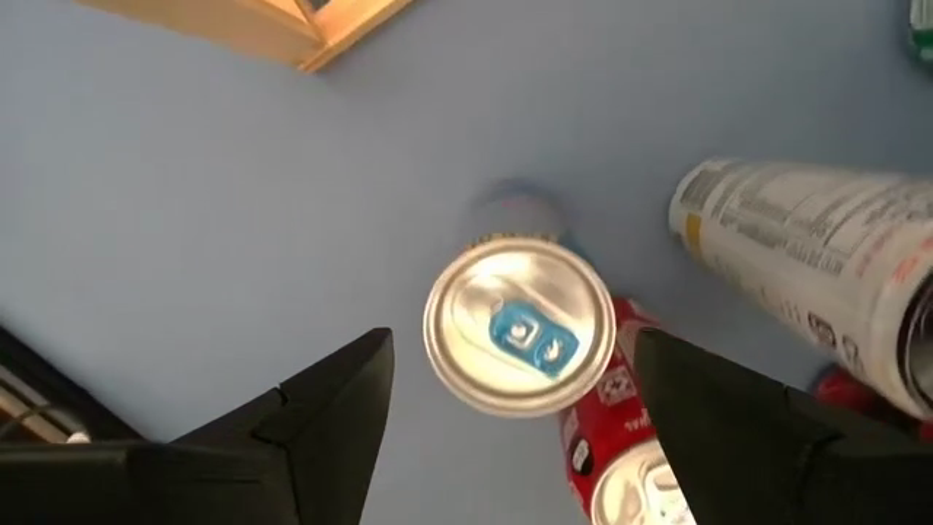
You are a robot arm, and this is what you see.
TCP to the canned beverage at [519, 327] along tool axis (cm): 2
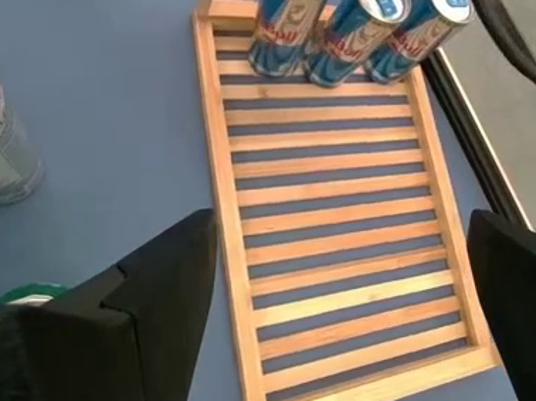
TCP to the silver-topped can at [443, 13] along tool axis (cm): 33
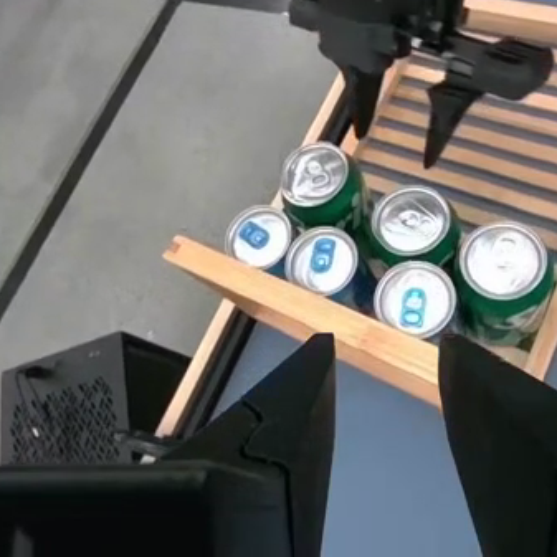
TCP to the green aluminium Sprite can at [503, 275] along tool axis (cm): 22
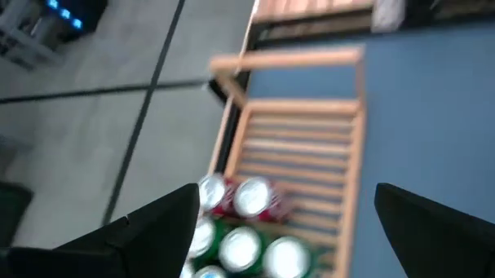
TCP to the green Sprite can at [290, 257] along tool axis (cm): 16
